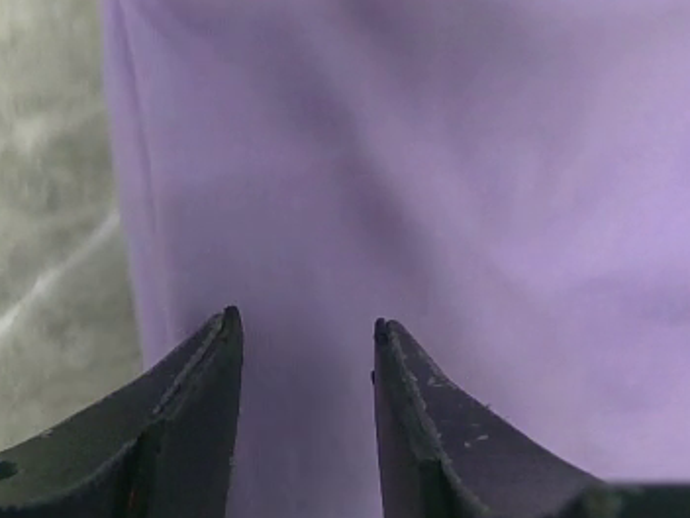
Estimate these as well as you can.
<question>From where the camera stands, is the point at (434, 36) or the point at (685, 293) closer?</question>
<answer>point at (434, 36)</answer>
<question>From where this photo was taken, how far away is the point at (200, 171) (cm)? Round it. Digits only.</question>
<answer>17</answer>
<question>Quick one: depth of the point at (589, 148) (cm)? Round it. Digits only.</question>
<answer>19</answer>
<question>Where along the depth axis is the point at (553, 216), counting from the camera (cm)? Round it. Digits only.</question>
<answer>20</answer>
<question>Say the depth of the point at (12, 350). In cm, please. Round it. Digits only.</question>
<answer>18</answer>
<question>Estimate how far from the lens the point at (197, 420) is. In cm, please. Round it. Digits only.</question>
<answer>10</answer>
